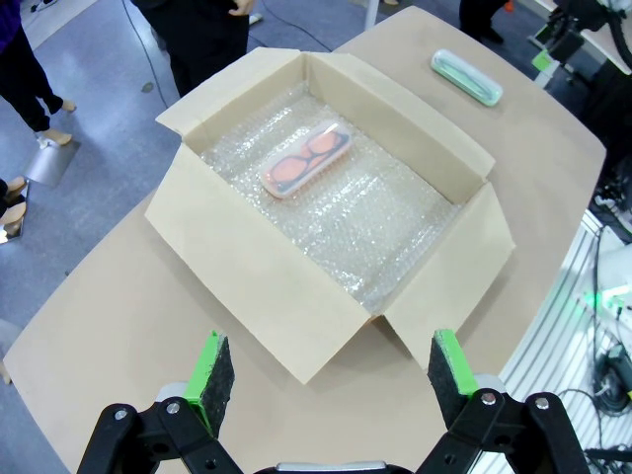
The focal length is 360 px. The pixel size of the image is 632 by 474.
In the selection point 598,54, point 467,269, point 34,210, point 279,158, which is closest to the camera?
point 467,269

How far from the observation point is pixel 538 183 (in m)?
0.581

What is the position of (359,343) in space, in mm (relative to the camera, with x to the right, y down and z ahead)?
(60, 137, 474)

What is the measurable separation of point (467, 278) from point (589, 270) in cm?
50.9

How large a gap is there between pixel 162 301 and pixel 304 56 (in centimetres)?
45.0

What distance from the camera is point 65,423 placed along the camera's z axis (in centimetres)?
40.2

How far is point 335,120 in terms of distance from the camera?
58.9cm

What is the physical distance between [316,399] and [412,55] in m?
0.681

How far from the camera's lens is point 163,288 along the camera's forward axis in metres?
0.487

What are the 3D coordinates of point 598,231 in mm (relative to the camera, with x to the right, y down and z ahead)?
(730, -29, 720)

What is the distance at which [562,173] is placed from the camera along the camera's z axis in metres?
0.595

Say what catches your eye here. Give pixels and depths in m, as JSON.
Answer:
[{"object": "bubble wrap", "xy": [396, 217], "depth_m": 0.532}, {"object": "big brown cardboard box", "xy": [268, 285], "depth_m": 0.427}]

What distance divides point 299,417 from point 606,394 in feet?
2.255

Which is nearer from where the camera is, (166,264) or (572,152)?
(166,264)

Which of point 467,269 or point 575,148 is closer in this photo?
point 467,269

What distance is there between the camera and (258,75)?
529 millimetres

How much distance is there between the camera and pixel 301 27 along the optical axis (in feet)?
6.479

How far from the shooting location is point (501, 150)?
60.0 centimetres
